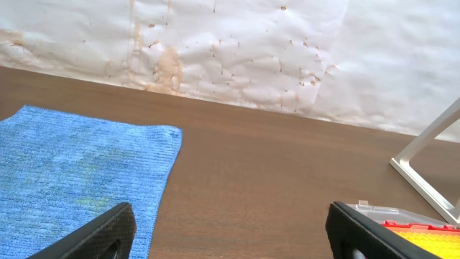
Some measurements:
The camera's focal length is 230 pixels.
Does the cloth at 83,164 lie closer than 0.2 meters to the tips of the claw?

no

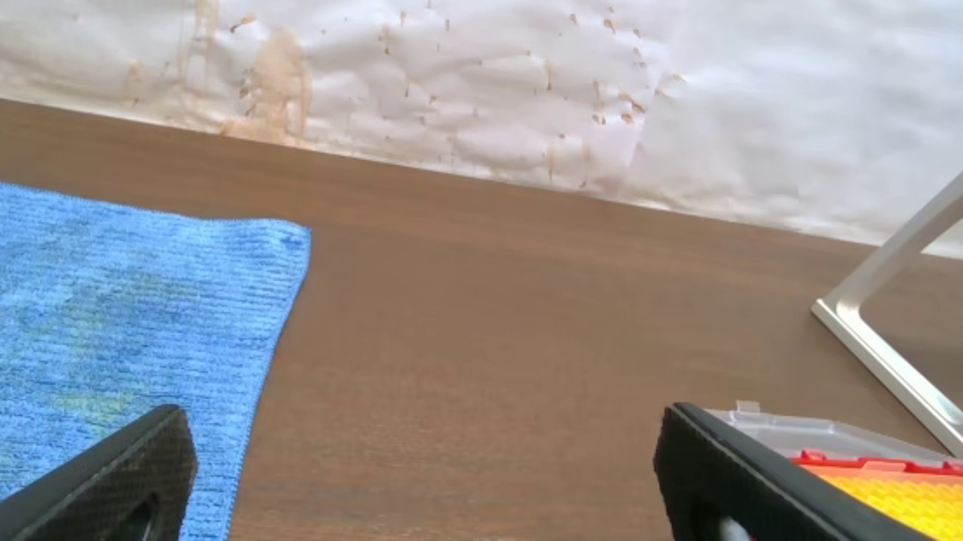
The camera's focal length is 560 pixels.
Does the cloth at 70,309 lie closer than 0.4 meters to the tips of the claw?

yes

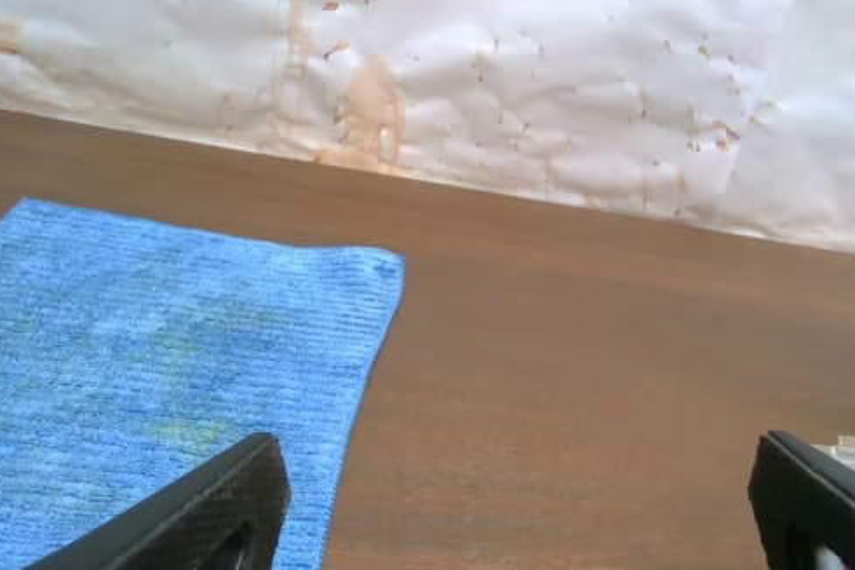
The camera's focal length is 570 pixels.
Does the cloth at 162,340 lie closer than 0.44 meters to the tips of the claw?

yes

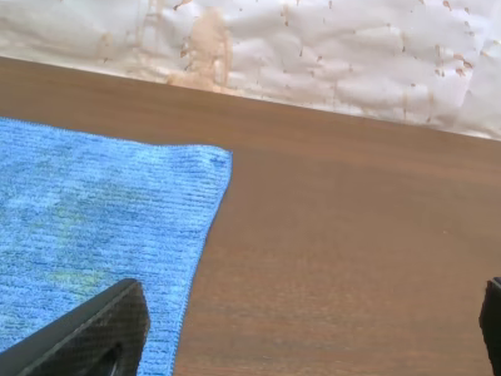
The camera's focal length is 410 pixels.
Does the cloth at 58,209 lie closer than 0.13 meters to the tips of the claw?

no

